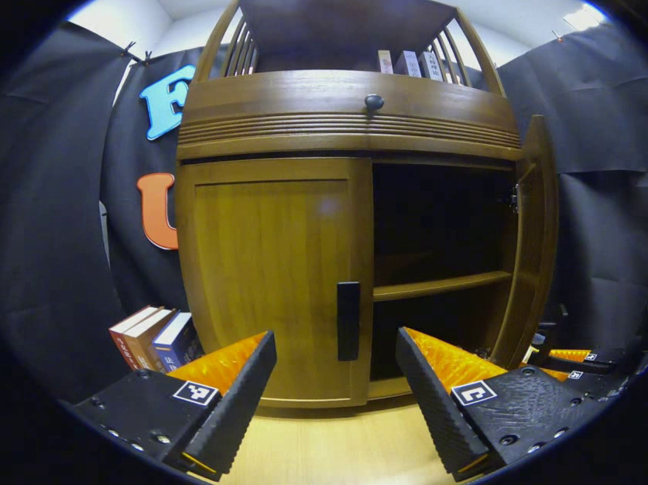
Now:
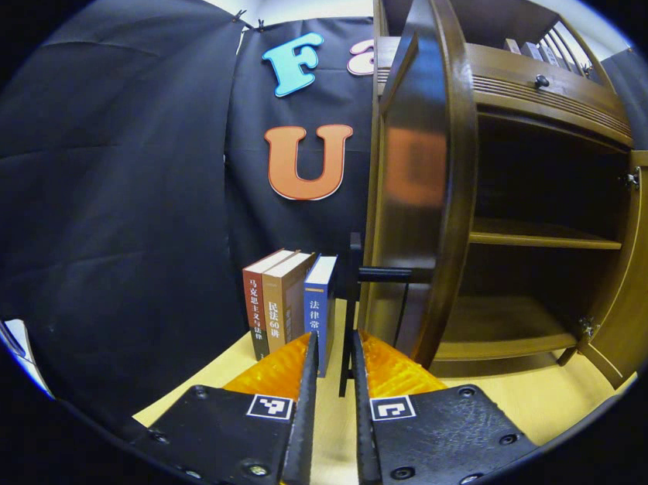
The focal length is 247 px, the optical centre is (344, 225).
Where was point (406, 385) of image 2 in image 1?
on the gripper
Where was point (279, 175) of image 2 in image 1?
[152, 225]
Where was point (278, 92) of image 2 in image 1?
[149, 135]
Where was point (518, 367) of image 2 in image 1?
[411, 399]
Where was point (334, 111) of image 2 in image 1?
hidden
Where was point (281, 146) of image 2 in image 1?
[152, 195]
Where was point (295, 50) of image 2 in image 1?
[170, 86]
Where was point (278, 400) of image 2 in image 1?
on the gripper
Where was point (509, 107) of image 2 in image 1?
[313, 147]
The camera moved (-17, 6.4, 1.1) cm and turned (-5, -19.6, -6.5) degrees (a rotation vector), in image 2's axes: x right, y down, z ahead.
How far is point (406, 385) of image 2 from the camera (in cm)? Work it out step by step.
Match in image 1: it moves with the camera, so can't triangulate
Estimated depth ≈ 8.0 cm
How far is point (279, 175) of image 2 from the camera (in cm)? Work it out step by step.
Match in image 1: (152, 225)
Lens distortion: too large to triangulate
Estimated depth ≈ 82.4 cm
